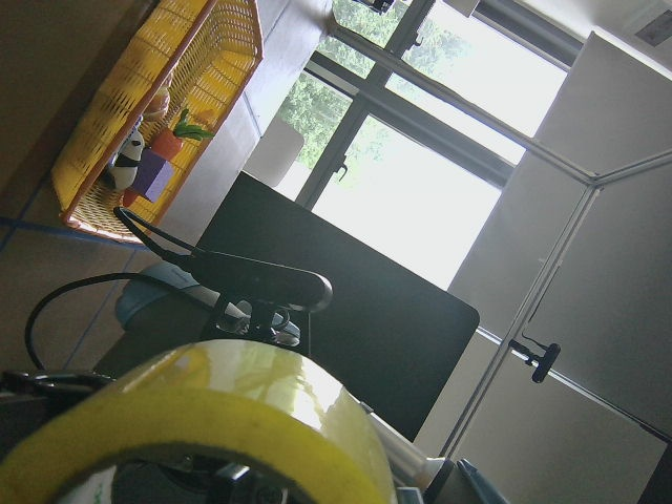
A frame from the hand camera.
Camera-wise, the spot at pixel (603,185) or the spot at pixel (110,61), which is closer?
the spot at pixel (110,61)
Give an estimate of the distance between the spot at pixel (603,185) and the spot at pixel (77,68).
around 140.9 centimeters
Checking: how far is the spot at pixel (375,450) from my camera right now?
around 14.0 centimeters
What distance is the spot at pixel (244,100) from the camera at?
around 110.6 centimeters
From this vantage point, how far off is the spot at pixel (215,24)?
around 76.2 centimeters
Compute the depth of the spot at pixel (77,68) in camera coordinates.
around 53.7 centimeters
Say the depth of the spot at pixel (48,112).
around 53.2 centimeters
